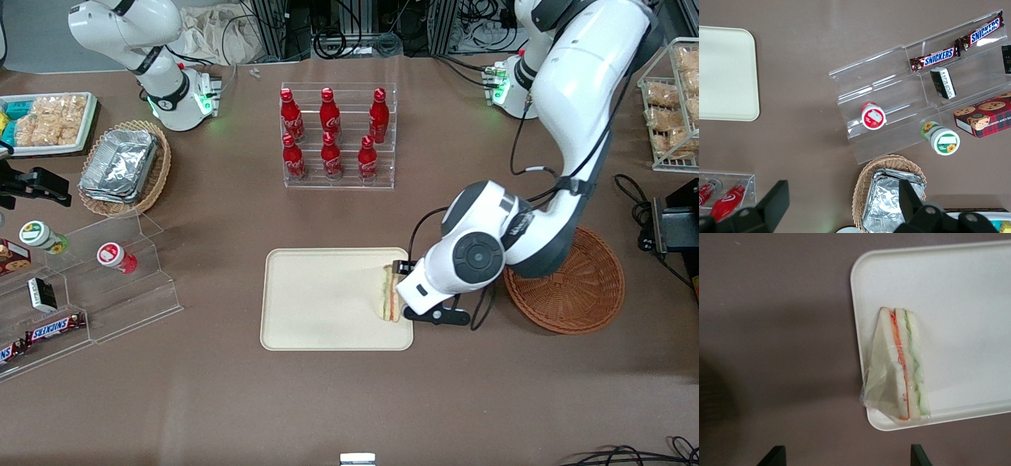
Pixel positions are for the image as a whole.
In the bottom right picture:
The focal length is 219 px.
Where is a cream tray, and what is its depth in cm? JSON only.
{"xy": [979, 299], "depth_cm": 31.1}
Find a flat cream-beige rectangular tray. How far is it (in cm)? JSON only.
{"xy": [979, 310], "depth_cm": 31.6}
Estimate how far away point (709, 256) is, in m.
0.26
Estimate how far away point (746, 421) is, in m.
0.33
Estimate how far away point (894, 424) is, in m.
0.36
